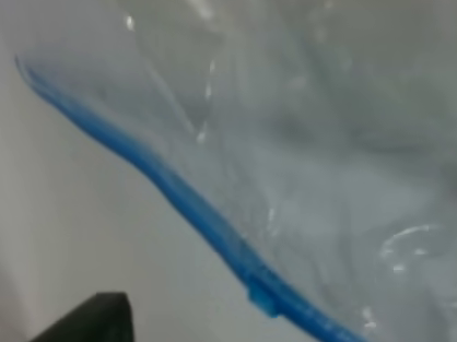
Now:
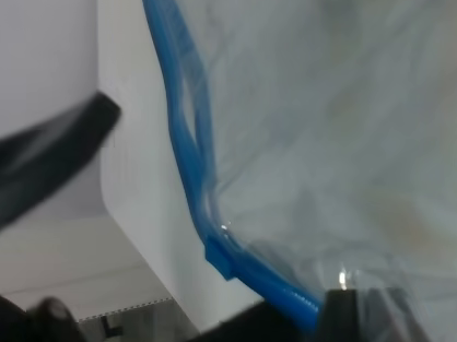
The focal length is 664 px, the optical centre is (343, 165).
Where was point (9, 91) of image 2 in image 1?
out of view
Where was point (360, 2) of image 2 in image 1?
out of view
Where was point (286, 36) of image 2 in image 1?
out of view
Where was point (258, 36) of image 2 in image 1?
out of view
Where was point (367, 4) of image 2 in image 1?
out of view
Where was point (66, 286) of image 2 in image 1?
out of view
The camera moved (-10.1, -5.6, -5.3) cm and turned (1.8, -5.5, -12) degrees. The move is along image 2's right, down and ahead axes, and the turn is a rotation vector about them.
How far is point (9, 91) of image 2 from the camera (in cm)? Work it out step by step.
In image 1: out of view, so can't triangulate
Depth ≈ 68.8 cm
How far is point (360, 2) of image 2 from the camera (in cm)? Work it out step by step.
In image 1: out of view, so can't triangulate
Depth ≈ 36.5 cm
